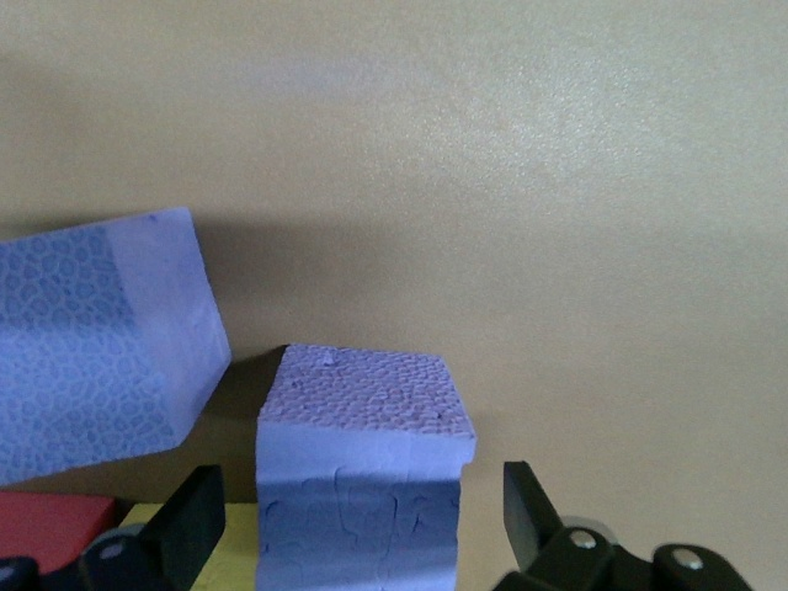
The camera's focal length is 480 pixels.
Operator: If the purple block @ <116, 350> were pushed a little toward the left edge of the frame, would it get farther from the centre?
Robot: yes
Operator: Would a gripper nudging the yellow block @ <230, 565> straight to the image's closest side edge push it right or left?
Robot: left
